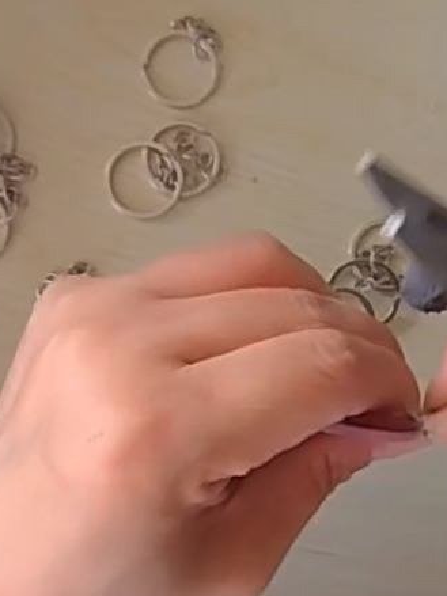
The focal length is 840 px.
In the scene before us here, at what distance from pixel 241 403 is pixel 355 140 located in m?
0.154

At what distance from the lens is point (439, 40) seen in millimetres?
283

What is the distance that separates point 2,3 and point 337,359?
0.582ft

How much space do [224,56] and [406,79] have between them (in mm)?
62

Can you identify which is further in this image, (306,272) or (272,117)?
(272,117)

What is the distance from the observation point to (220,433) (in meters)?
0.148

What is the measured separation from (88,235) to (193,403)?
0.135 meters

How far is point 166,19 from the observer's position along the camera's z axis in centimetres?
27.4

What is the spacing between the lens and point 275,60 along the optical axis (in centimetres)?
27.7

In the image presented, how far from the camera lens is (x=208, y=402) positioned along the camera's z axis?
148 millimetres

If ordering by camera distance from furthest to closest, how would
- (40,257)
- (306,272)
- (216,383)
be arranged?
(40,257) > (306,272) > (216,383)

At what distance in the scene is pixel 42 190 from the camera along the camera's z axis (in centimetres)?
27.0

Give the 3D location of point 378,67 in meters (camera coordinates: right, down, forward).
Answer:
(0.053, -0.078, 0.282)

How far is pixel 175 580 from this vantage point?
0.541 feet

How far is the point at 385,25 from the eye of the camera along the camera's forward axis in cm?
28.3

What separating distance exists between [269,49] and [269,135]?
0.092ft

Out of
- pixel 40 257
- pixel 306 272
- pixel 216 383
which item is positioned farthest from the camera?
pixel 40 257

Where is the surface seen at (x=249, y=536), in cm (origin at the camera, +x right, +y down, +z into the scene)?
(0.6, 5.0, 17.4)

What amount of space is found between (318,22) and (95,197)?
3.70 inches

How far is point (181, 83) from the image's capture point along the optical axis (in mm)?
274

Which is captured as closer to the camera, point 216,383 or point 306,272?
point 216,383

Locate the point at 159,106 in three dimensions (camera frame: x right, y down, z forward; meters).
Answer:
(-0.020, -0.062, 0.274)

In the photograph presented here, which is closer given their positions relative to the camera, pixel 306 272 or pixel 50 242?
pixel 306 272
